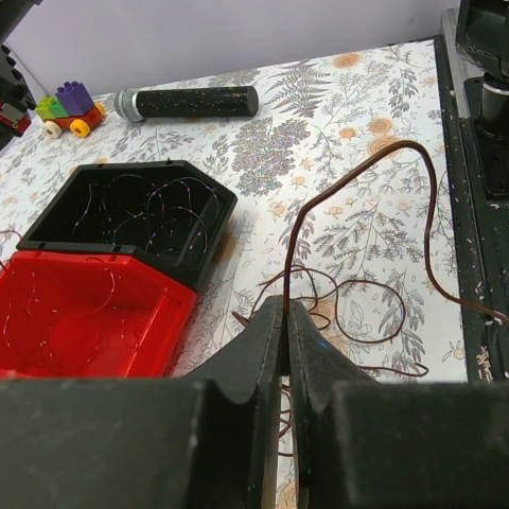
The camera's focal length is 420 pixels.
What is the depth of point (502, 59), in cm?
34.3
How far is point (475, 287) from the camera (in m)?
0.345
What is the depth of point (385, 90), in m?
0.542
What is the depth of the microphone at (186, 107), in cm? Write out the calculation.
Actual size: about 3.8 cm
Edge pixels: (186, 89), (186, 117)
Size in pixels = 117 - 89 = 28 px
Distance from the camera = focal length * actual size / size in pixels = 420 * 3.8 / 28 = 57.0 cm
